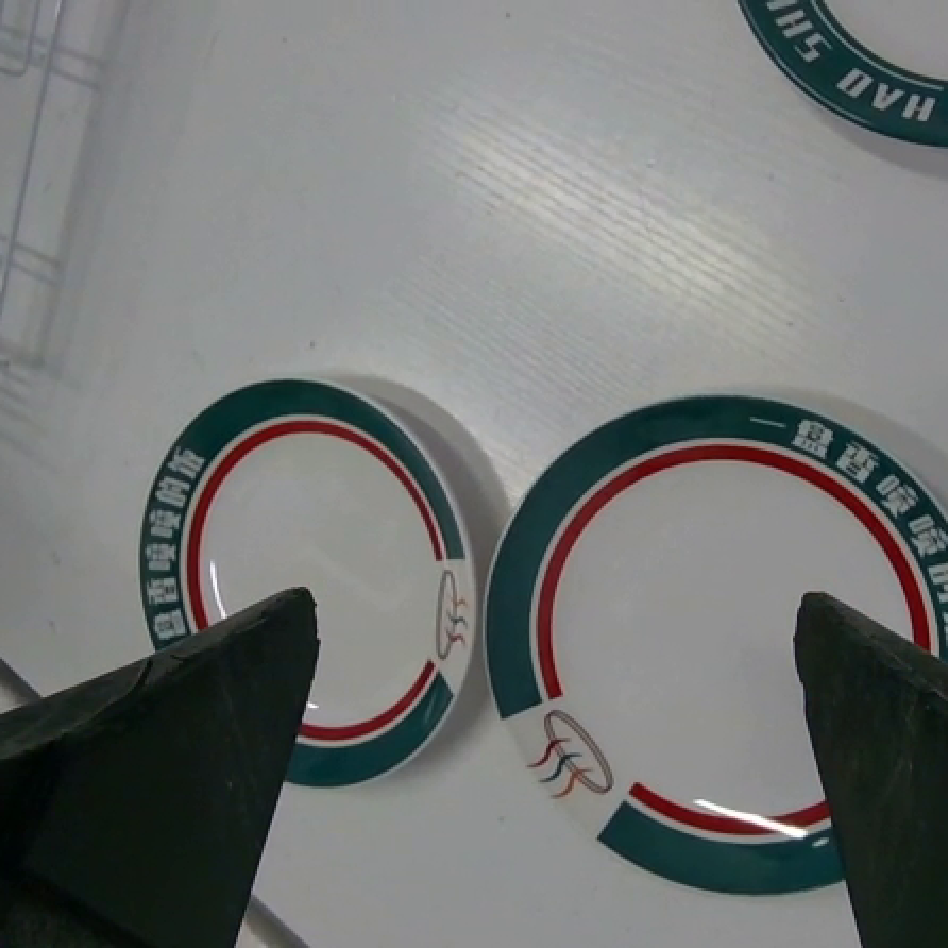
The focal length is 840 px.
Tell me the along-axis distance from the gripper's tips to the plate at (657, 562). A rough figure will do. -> 12 cm
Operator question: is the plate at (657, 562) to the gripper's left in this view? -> no
